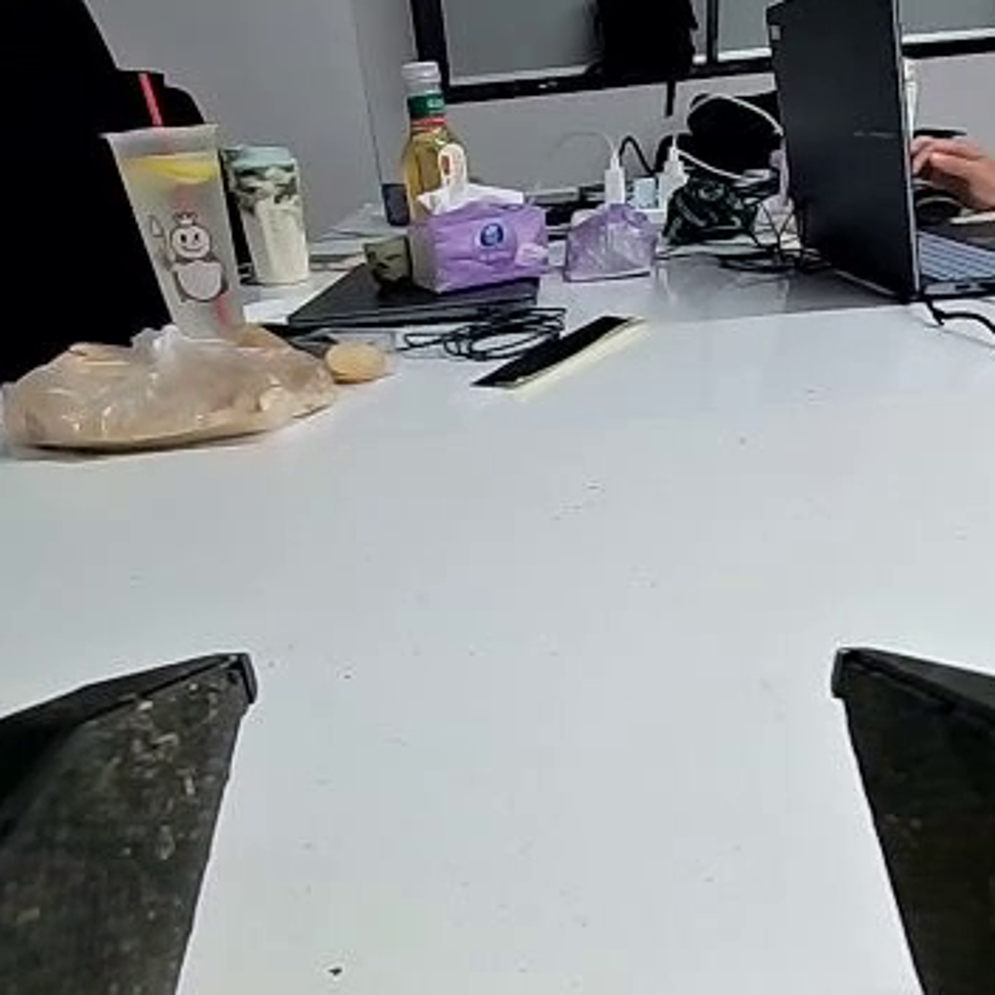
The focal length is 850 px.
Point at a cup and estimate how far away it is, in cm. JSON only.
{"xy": [171, 224], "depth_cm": 66.0}
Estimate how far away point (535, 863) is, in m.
0.221
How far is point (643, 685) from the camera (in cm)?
28.6
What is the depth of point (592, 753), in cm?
25.8
